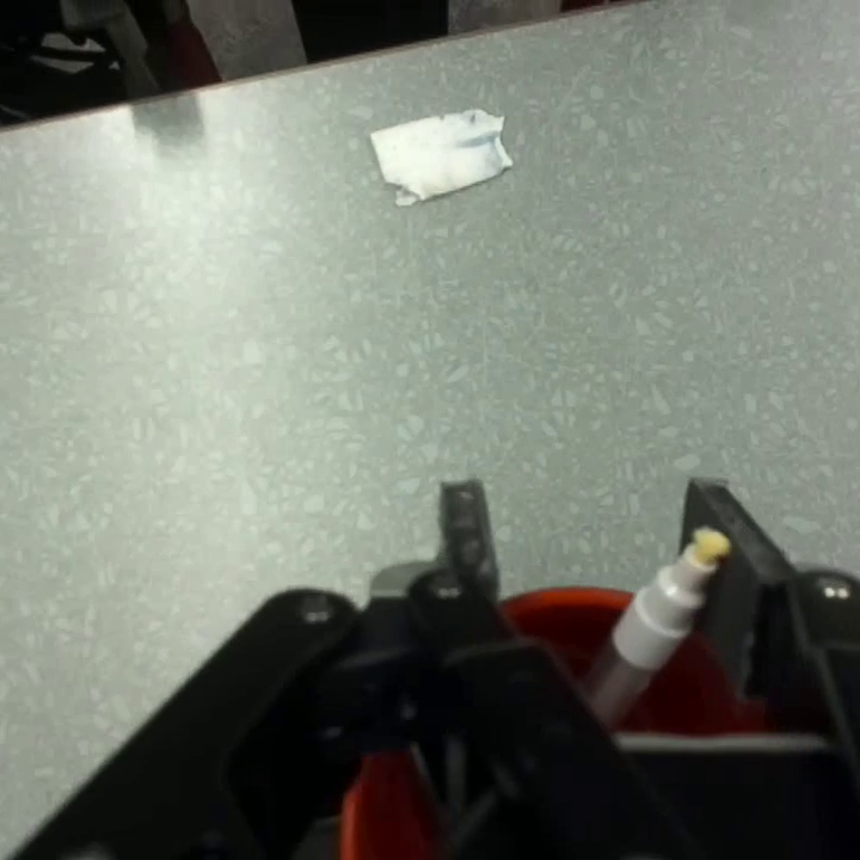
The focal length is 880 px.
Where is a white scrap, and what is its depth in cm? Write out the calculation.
Location: (441, 157)
Edge pixels: (380, 171), (500, 136)
Span in the image = √((500 - 380)² + (171 - 136)²) = 125 px
Actual span ≈ 3.9 cm
Distance from the camera = focal length × actual span / span in the image = 880 × 3.9 / 125 = 27.5 cm
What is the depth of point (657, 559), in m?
0.250
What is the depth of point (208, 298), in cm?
26.6
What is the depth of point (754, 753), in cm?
9.5
